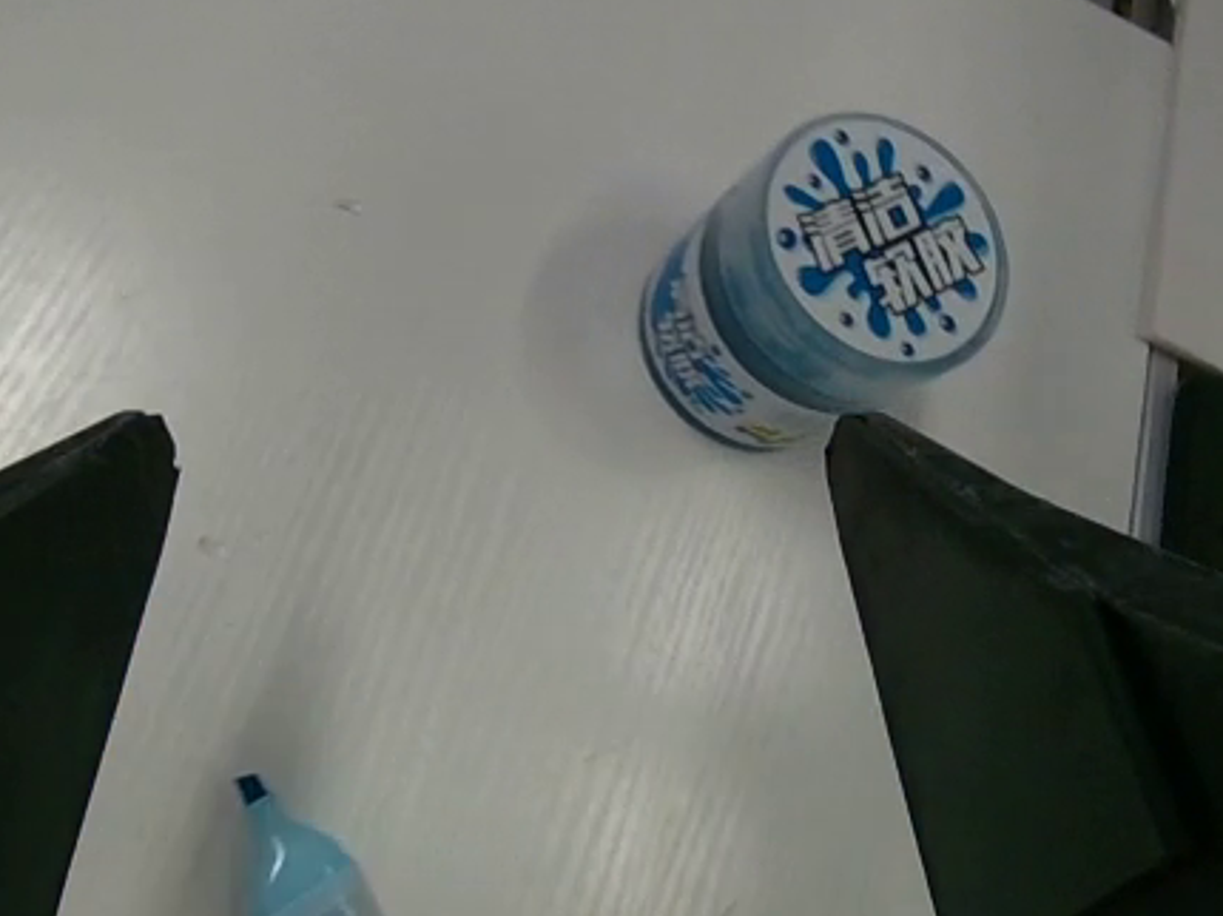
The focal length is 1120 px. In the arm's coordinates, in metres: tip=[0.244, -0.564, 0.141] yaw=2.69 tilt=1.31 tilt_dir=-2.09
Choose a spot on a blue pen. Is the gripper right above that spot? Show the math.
Blue pen: at (314, 914)
Spot straight below the gripper: (376, 584)
Error right in the picture ≈ -0.010 m
Error up in the picture ≈ -0.067 m
Picture right, in the arm's axes = (cos(yaw), sin(yaw)) = (cos(2.69), sin(2.69)) = (-0.900, 0.436)
Picture up, in the arm's axes = (-sin(yaw), cos(yaw)) = (-0.436, -0.900)
Move = error right · picture right + error up · picture up = -0.010 · (-0.900, 0.436) + (-0.067) · (-0.436, -0.900) = (0.038, 0.056) m
Target = tip + move = (0.244, -0.564) + (0.038, 0.056) = (0.282, -0.508) m
Length of the move = √(0.038² + 0.056²) = 0.068 m
Lined up (within 0.02 m)? 0.068 ≥ 0.02, so no
